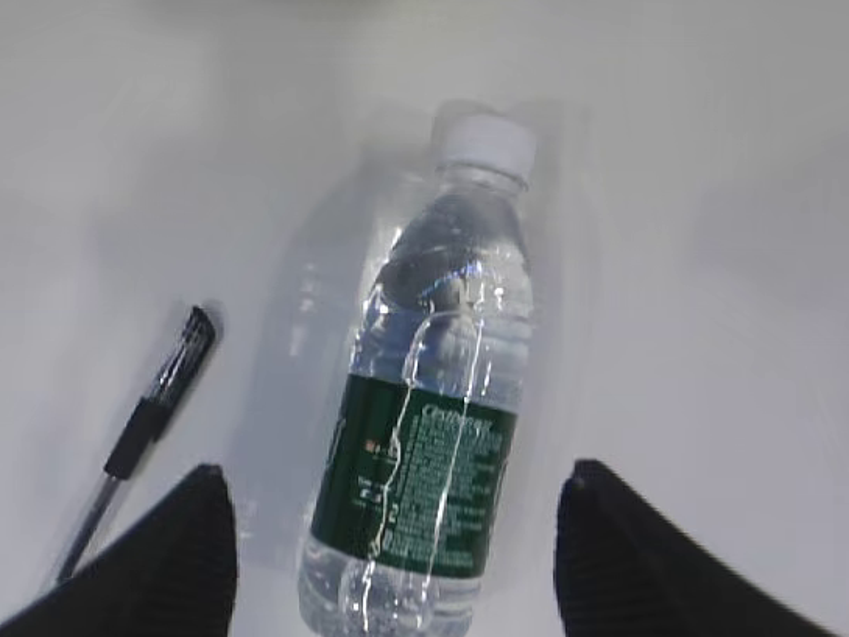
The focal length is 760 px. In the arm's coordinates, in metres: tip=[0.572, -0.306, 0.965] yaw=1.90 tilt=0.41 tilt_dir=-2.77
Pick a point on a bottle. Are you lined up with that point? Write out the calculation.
Bottle: pixel (436, 432)
Where the gripper would land: (393, 398)
Offset right in the picture: about 0.013 m
Offset up in the picture: about -0.011 m
Picture right, in the arm's axes = (cos(yaw), sin(yaw)) = (cos(1.90), sin(1.90)) = (-0.323, 0.946)
Picture up, in the arm's axes = (-sin(yaw), cos(yaw)) = (-0.946, -0.323)
Move = offset right * picture right + offset up * picture up = 0.013 * (-0.323, 0.946) + (-0.011) * (-0.946, -0.323) = (0.006, 0.016) m
Goal = tip + move = (0.572, -0.306) + (0.006, 0.016) = (0.578, -0.290) m
Length of the move = sqrt(0.006^2 + 0.016^2) = 0.017 m
Lined up (within 0.02 m)? 0.017 < 0.02, so yes
